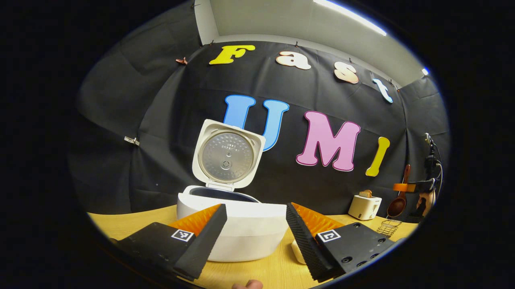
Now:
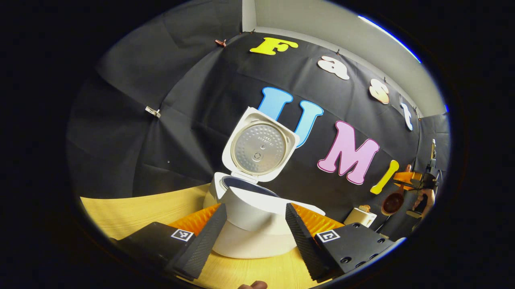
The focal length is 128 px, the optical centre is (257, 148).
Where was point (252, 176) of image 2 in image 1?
[227, 185]
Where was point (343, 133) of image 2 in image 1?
[316, 122]
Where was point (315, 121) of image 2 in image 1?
[282, 117]
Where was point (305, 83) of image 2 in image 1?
[266, 82]
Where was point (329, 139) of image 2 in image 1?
[302, 132]
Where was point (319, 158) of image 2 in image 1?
[296, 154]
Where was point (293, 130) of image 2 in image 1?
[261, 131]
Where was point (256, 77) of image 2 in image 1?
[217, 88]
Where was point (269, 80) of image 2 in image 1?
[229, 88]
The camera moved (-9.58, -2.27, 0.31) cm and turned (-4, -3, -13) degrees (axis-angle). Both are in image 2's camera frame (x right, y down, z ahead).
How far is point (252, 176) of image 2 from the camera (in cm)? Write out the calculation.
Same point in image 1: (227, 185)
Lens distortion: too large to triangulate
Depth ~ 46.1 cm
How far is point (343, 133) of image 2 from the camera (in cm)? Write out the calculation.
Same point in image 1: (316, 122)
Lens distortion: too large to triangulate
Depth ~ 56.8 cm
